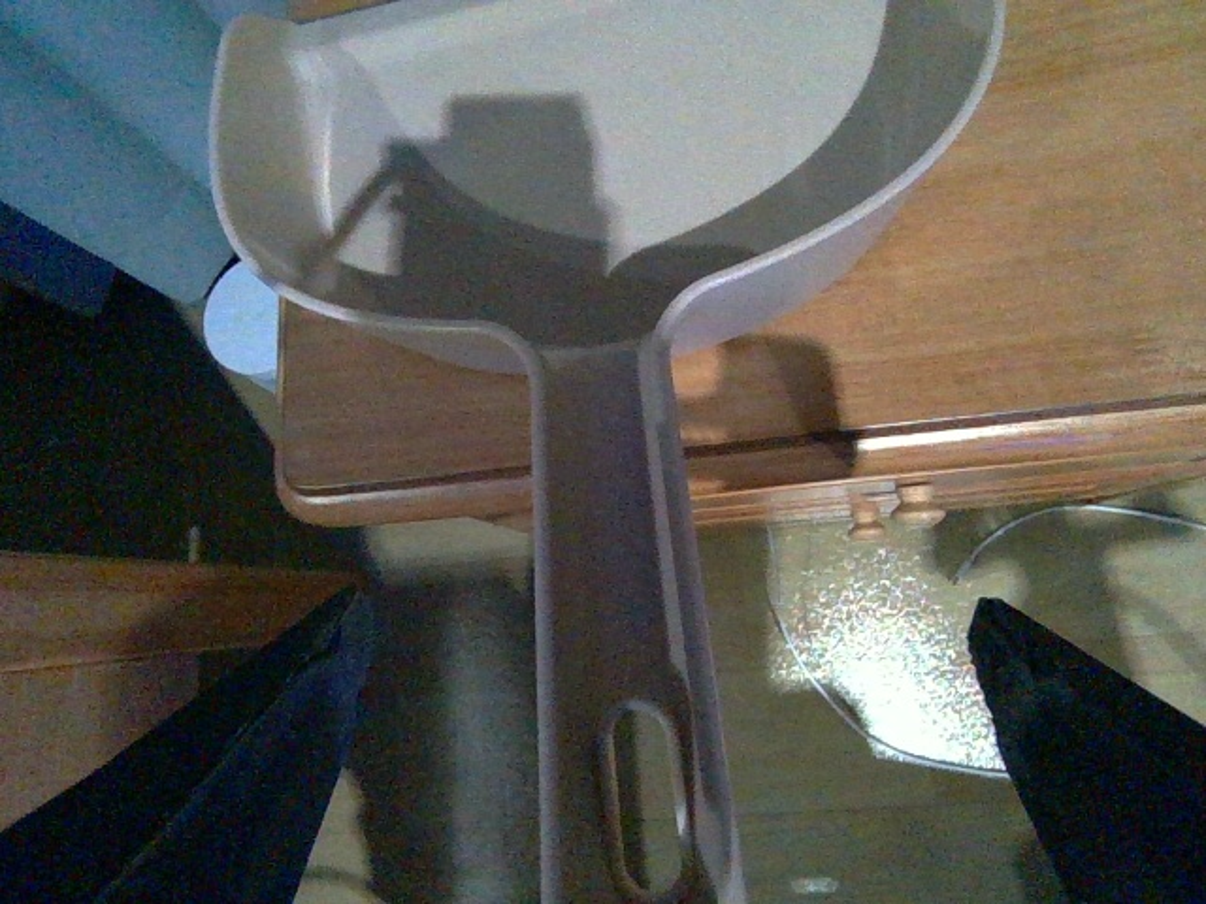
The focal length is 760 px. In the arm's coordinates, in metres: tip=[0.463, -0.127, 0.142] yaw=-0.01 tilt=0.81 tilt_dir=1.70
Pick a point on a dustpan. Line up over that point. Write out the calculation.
Dustpan: pixel (603, 132)
Spot straight below the gripper: (675, 635)
Offset right in the picture: about -0.023 m
Offset up in the picture: about 0.164 m
Picture right, in the arm's axes = (cos(yaw), sin(yaw)) = (cos(-0.01), sin(-0.01)) = (1.000, -0.010)
Picture up, in the arm's axes = (-sin(yaw), cos(yaw)) = (0.010, 1.000)
Move = offset right * picture right + offset up * picture up = -0.023 * (1.000, -0.010) + 0.164 * (0.010, 1.000) = (-0.021, 0.164) m
Goal = tip + move = (0.463, -0.127) + (-0.021, 0.164) = (0.442, 0.037) m
Length of the move = sqrt((-0.021)^2 + 0.164^2) = 0.165 m
Lined up before the move (within 0.02 m)? 0.165 >= 0.02, so no
